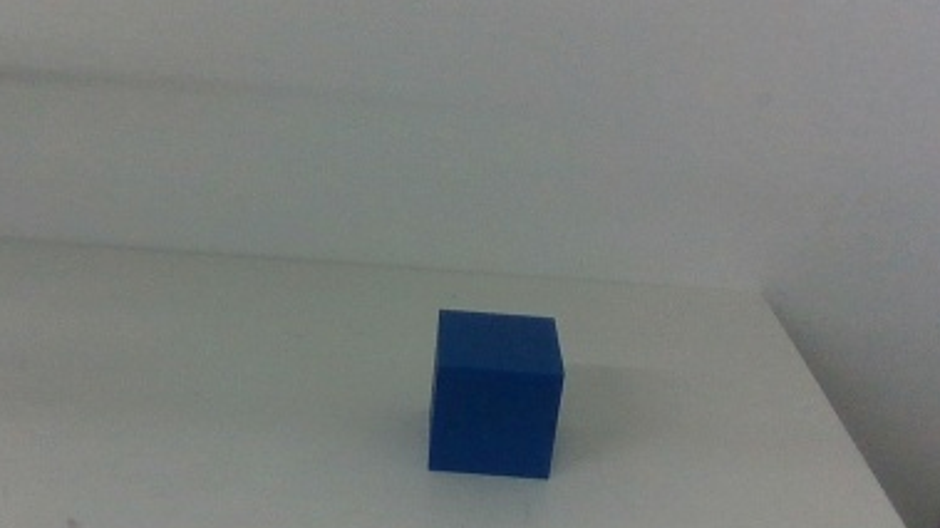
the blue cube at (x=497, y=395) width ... 51 millimeters.
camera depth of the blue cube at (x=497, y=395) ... 441 millimeters.
